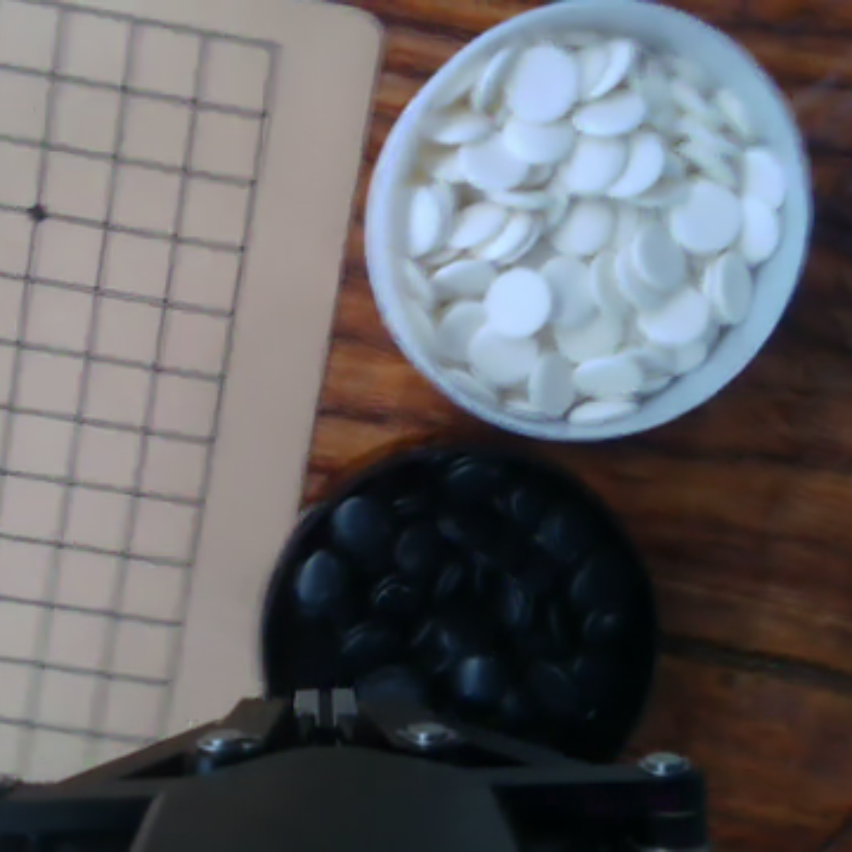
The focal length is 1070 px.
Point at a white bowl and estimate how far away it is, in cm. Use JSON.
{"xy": [694, 391], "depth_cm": 33.2}
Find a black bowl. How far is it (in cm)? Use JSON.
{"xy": [472, 595], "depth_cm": 34.6}
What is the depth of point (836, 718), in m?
0.395
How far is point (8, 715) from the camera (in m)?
0.385
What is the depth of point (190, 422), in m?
0.372
